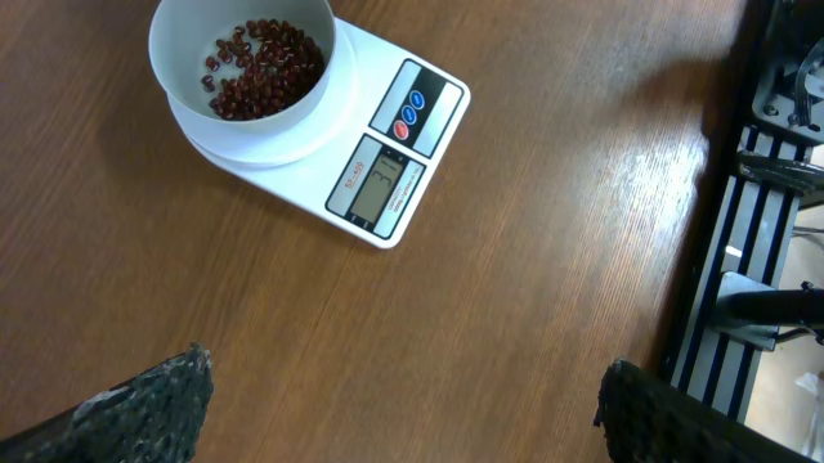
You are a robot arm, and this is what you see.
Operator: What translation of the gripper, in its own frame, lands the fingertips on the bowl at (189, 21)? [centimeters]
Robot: left: 15.6, up: 7.8, forward: 25.4
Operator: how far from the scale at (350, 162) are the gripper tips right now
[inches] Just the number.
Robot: 9.8
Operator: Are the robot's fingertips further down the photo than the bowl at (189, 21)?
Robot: Yes.
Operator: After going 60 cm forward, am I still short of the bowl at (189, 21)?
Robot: No.
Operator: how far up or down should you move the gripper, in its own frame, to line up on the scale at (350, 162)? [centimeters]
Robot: down: 2.2
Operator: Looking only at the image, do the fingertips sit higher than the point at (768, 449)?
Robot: Yes.
